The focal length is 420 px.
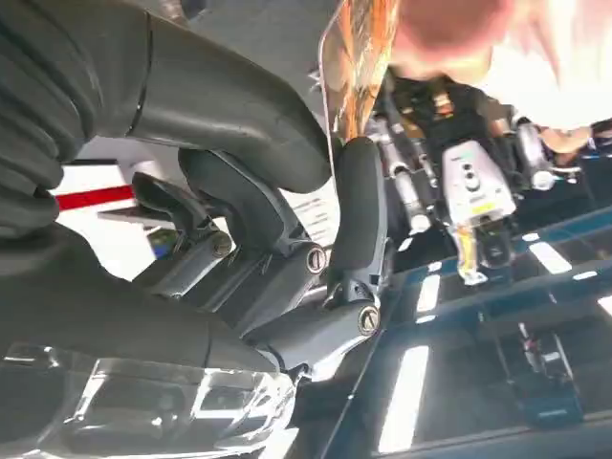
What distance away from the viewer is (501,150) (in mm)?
1874

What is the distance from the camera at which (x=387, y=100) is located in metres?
2.033

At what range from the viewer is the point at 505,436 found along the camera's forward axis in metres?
2.050

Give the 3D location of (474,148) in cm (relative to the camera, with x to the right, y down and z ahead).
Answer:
(75.5, -36.1, 178.7)

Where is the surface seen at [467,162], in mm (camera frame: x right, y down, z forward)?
(728, -304, 1809)

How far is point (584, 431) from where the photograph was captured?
1935 millimetres

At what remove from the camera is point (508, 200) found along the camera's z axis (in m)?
1.808

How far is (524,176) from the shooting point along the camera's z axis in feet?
6.077

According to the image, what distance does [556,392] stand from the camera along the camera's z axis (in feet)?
5.972

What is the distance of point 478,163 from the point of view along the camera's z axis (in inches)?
70.82

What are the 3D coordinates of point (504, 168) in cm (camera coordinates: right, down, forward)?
(91.8, -28.1, 183.6)

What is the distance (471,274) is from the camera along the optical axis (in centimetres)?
195.3
